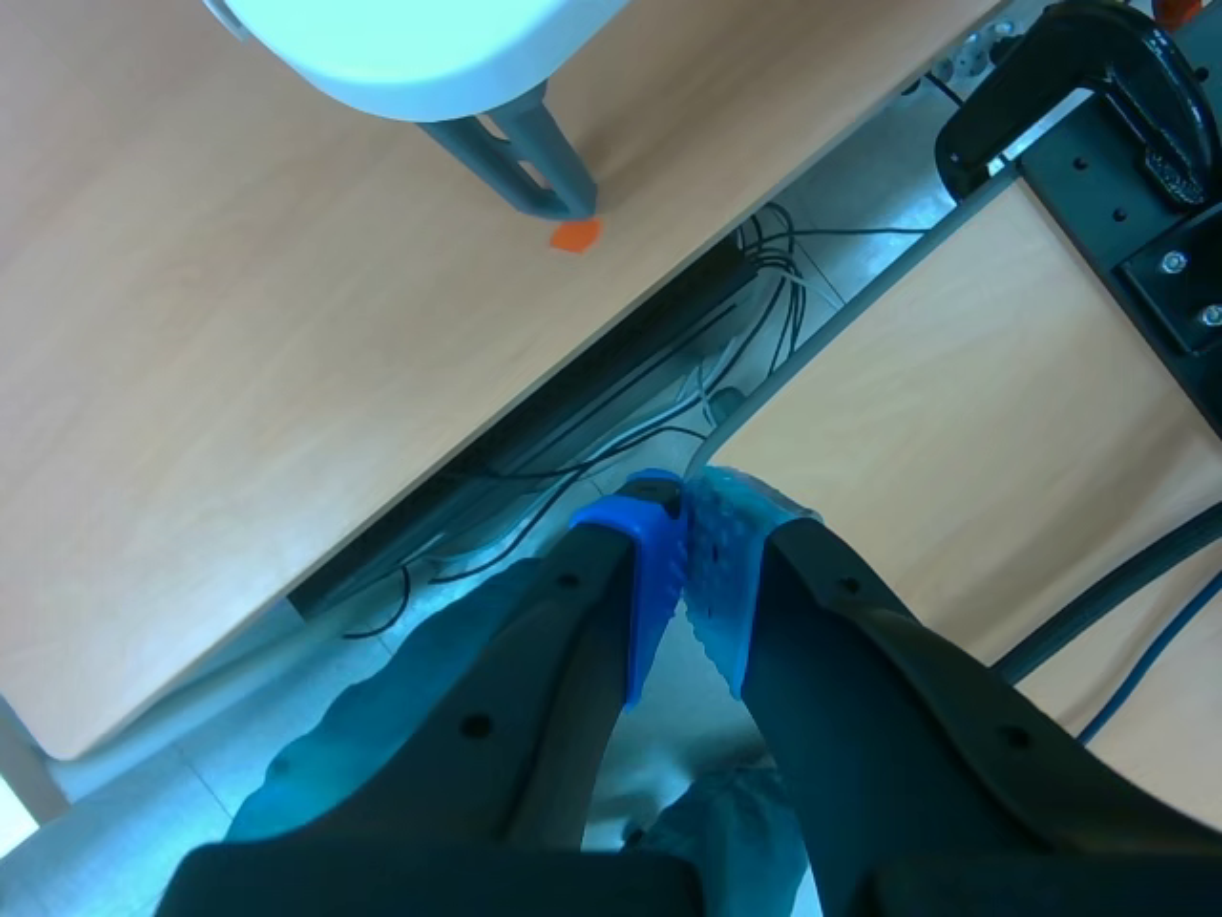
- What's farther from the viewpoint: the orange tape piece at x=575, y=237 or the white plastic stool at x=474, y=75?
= orange tape piece
